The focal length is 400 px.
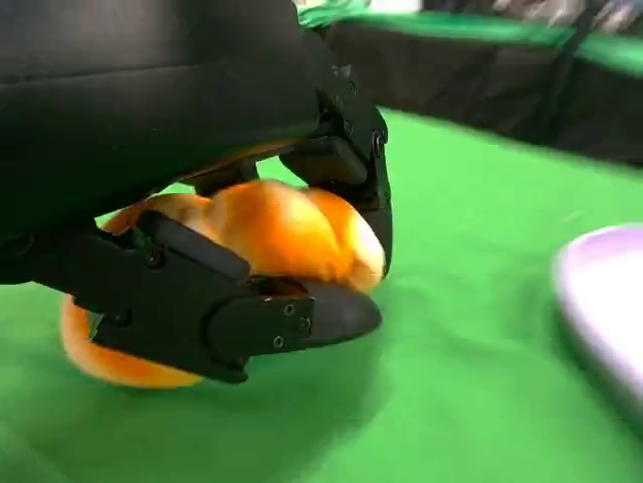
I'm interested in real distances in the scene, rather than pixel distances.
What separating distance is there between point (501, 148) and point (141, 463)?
0.429 meters

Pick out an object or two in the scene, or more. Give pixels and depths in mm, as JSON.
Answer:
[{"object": "bread", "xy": [270, 225], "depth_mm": 109}]

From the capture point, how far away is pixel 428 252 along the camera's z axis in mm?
223

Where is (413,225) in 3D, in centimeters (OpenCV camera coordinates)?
(5.4, -1.1, 24.9)

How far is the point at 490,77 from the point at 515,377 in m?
0.783

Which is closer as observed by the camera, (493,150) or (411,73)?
(493,150)

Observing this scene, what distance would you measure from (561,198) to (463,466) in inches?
10.60

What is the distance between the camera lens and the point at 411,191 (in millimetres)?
296

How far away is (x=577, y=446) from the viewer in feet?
0.412

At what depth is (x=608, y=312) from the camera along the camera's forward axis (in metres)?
0.184

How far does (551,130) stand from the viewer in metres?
0.770

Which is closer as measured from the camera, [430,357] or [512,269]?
[430,357]

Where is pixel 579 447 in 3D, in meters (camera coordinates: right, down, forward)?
(0.081, 0.066, 0.125)

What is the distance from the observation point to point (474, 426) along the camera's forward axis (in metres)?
0.129

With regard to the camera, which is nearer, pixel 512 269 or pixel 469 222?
pixel 512 269

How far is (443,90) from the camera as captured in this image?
0.826 m

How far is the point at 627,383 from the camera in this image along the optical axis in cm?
13.9

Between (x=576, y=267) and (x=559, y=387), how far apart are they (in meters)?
0.084
